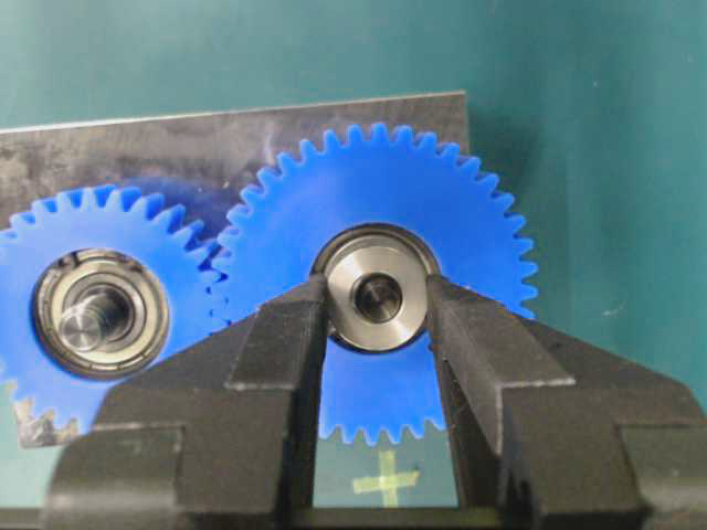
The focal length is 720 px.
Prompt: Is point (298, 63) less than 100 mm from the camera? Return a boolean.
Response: False

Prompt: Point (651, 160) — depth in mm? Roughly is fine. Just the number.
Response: 252

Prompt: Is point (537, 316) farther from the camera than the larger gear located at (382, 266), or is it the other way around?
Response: point (537, 316)

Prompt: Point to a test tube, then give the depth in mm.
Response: Not visible.

